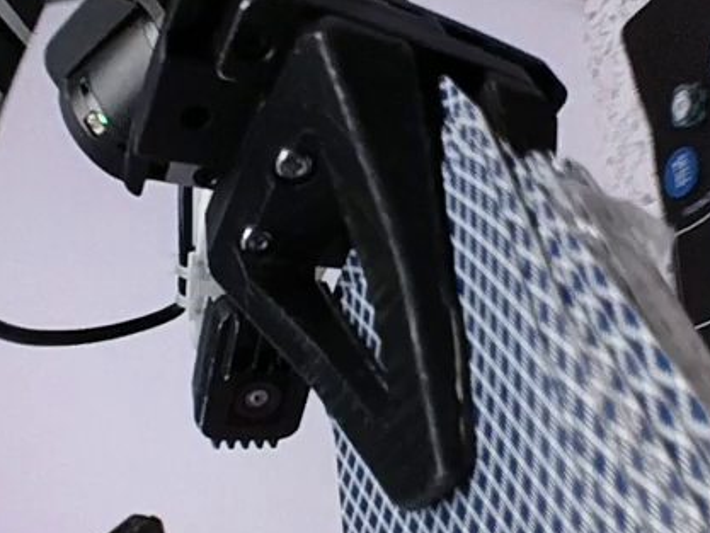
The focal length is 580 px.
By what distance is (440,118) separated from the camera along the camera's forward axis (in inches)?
3.74

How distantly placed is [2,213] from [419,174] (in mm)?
920

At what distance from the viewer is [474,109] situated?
8.6cm

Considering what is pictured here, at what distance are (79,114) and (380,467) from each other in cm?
17.1

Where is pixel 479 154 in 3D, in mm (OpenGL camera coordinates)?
(18, 17, -83)

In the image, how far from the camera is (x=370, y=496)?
98mm

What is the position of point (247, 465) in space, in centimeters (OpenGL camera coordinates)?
(-13.3, -24.3, -67.6)

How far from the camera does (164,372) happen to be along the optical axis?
717mm

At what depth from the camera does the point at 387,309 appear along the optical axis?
0.09m

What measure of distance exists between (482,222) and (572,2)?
0.91m

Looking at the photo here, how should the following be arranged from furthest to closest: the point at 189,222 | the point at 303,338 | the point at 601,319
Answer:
1. the point at 189,222
2. the point at 303,338
3. the point at 601,319

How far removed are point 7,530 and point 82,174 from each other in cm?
53.8

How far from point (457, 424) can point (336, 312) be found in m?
0.04

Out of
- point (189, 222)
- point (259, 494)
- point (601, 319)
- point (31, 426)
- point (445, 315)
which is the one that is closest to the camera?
point (601, 319)

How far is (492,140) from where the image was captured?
81 mm

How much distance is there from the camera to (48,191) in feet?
2.66

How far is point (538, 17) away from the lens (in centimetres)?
81.2

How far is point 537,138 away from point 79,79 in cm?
16.8

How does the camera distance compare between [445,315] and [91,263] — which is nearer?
[445,315]

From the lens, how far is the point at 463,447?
78mm

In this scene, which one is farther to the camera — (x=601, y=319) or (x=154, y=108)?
(x=154, y=108)

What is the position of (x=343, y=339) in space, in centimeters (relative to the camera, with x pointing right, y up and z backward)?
(-0.2, -1.4, -10.7)
